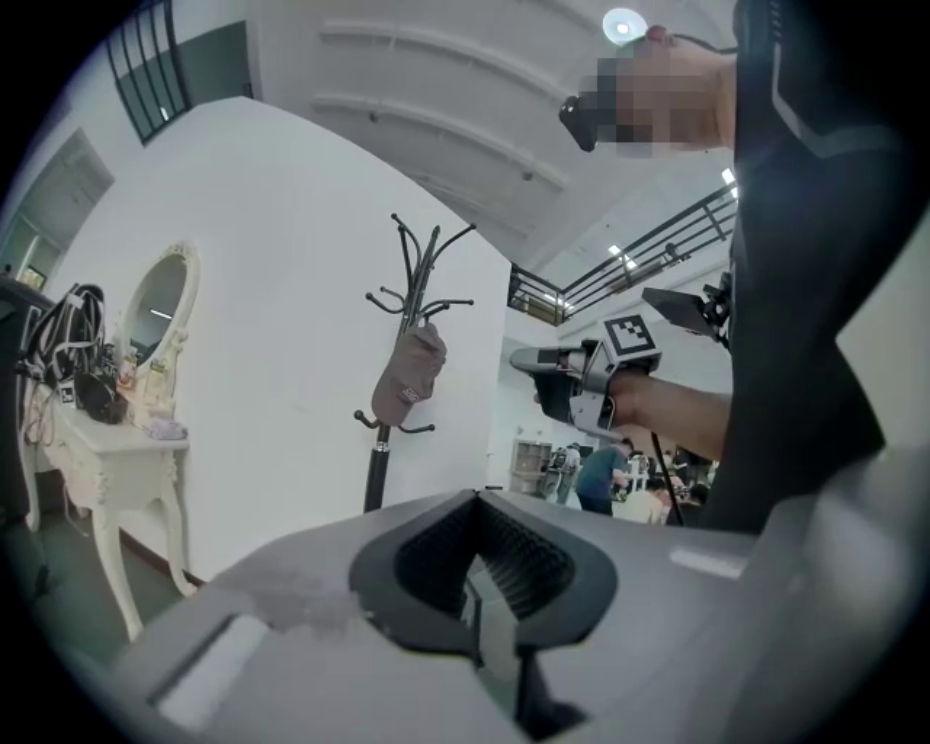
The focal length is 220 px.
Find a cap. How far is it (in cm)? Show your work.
Position in the image: (417, 358)
Edge pixels: (387, 423), (433, 328)
Size in pixels = √((433 − 387)² + (423 − 328)²) = 106 px
Actual size ≈ 26.9 cm
Depth = focal length × actual size ÷ size in pixels = 220 × 26.9 ÷ 106 = 55.8 cm
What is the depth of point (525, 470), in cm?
401.9
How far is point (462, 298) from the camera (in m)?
1.040
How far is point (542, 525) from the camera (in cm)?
7.0
